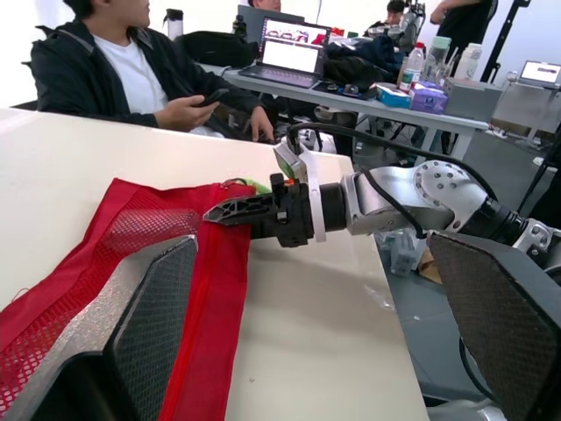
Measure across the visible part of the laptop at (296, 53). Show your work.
Actual size ≈ 29.4 cm
Edges: (259, 46), (324, 59)
Size in pixels = √((324 - 259)² + (59 - 46)²) = 66 px
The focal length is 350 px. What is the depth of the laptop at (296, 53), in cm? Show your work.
Distance from the camera = focal length · actual size / size in pixels = 350 · 29.4 / 66 = 155.9 cm
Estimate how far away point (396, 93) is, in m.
1.268
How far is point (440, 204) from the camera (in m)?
0.305
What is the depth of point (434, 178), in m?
0.309
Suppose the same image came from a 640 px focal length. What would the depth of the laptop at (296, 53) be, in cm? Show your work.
Distance from the camera = focal length · actual size / size in pixels = 640 · 29.4 / 66 = 285.1 cm
